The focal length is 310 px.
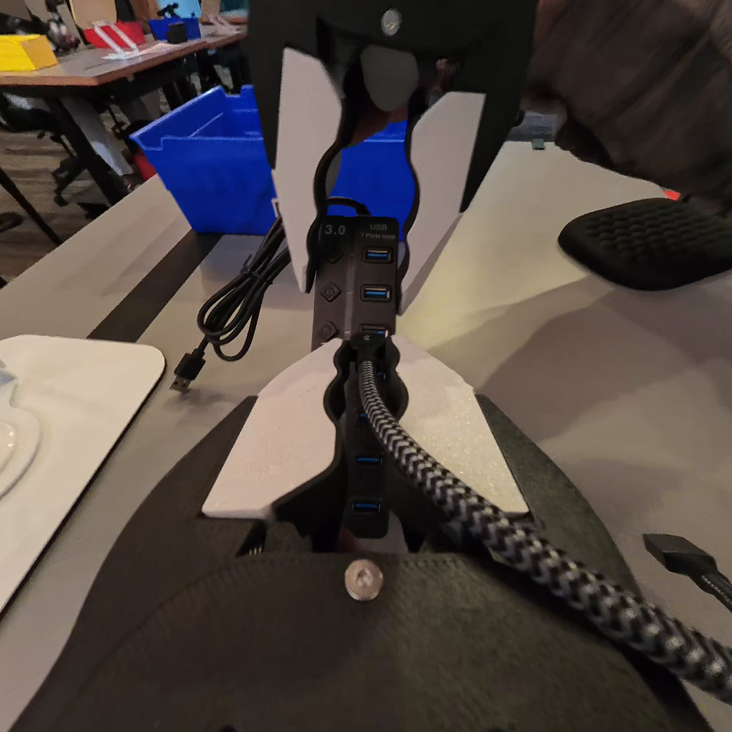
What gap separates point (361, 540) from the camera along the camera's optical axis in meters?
0.17

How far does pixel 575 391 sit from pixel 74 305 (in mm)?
454

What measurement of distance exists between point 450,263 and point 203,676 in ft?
1.14

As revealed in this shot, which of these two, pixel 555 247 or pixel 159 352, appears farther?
pixel 555 247

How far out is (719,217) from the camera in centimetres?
34.1

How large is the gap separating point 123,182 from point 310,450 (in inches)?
118.69

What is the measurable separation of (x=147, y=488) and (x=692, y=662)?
0.24 meters

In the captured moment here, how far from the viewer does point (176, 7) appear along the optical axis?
2.42 meters

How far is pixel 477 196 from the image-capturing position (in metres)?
0.43

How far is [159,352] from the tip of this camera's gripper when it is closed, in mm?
206

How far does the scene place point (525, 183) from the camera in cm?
44.9

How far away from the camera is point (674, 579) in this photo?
159mm

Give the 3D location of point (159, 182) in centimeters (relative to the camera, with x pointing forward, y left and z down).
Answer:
(47.6, 32.0, -28.5)

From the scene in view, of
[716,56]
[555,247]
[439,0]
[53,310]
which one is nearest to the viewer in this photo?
[439,0]

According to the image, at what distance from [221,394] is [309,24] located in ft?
0.69

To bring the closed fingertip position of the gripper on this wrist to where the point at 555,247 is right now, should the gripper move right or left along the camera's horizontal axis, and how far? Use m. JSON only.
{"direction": "right", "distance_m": 0.213}

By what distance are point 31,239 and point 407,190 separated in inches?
108.15

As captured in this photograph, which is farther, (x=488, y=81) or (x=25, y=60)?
(x=25, y=60)

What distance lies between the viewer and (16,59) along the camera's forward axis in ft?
4.88

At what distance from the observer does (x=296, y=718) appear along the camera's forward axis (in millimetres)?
37

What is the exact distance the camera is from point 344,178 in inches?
11.93

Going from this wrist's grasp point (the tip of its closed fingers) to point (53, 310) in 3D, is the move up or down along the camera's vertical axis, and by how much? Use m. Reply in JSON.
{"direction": "up", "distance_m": 0.043}

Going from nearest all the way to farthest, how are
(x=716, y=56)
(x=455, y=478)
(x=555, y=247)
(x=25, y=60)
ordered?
1. (x=455, y=478)
2. (x=716, y=56)
3. (x=555, y=247)
4. (x=25, y=60)

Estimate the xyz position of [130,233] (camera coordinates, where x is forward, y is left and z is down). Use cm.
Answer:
(38.3, 29.4, -16.5)

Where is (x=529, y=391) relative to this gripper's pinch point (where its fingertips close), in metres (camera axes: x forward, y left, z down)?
(0.088, -0.122, 0.030)

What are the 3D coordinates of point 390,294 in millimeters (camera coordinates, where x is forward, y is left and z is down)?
(168, -13, -39)
